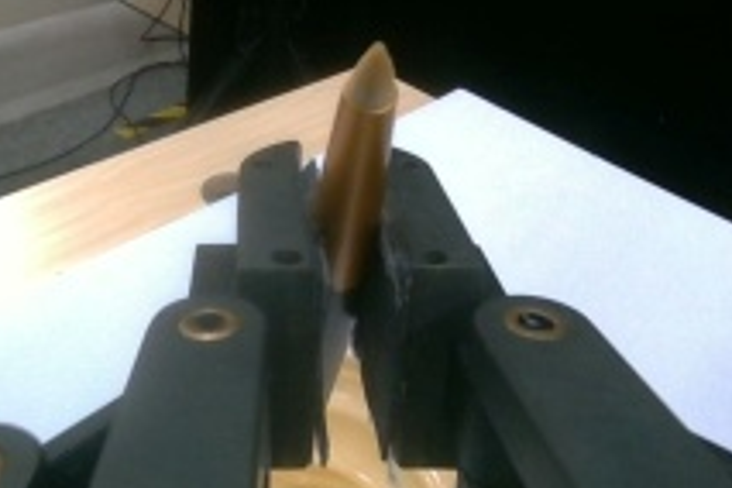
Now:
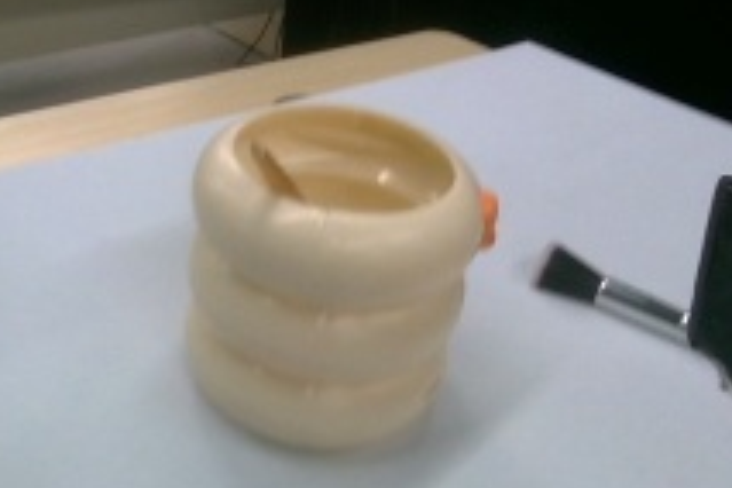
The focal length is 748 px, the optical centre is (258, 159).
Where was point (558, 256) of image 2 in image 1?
hidden
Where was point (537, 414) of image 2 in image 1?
out of view
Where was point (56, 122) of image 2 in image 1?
out of view
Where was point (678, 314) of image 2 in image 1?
out of view
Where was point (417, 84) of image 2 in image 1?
hidden
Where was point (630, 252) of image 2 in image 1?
hidden
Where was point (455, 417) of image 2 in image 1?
out of view
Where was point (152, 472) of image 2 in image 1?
out of view
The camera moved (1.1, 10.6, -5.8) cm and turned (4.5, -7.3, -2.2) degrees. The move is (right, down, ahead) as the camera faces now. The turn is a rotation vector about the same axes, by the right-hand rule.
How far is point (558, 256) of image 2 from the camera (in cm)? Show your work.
Match in image 1: hidden, so can't triangulate
Estimated depth ≈ 36.1 cm
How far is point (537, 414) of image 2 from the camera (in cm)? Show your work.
Match in image 1: out of view, so can't triangulate
Estimated depth ≈ 29.3 cm
